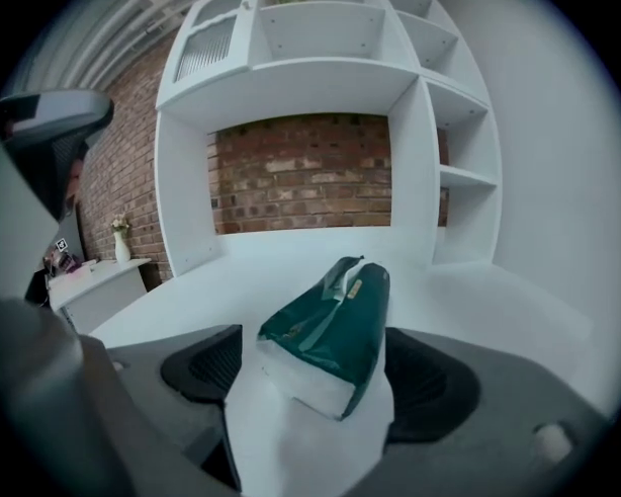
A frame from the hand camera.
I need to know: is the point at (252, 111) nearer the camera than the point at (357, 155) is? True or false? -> true
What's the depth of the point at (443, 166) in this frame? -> 28 cm
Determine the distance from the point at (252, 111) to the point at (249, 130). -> 15 cm
